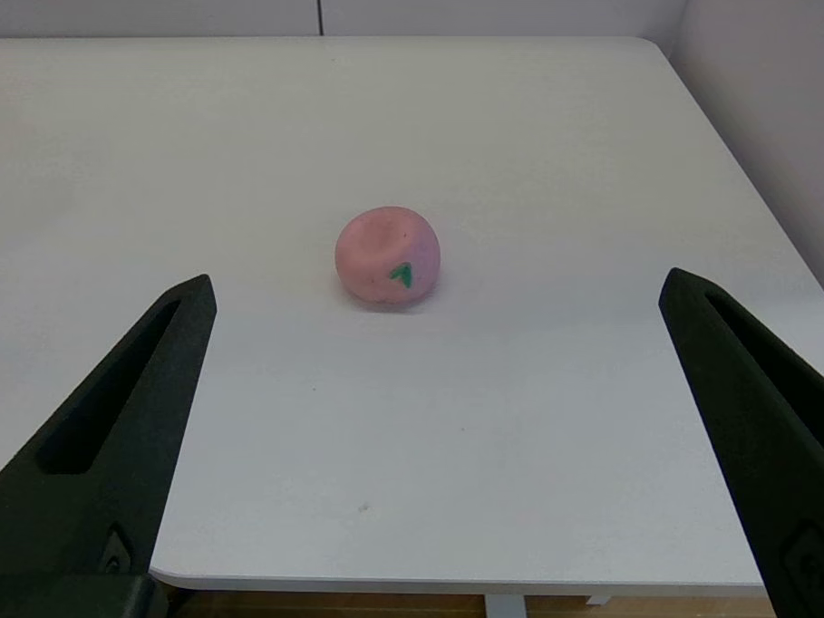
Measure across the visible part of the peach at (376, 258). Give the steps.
True size ≈ 6.8 cm
Opposite edges: (334, 258), (441, 258)
Size in pixels = 441 − 334 = 107 px
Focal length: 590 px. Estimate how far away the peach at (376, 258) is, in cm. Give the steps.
Distance from the camera = focal length × true size ÷ size in pixels = 590 × 6.8 ÷ 107 = 37.5 cm
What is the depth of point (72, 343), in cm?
36.8
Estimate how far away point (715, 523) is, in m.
0.29
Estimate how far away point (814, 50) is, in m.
0.45
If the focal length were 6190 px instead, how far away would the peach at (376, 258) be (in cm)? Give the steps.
Distance from the camera = focal length × true size ÷ size in pixels = 6190 × 6.8 ÷ 107 = 393.4 cm
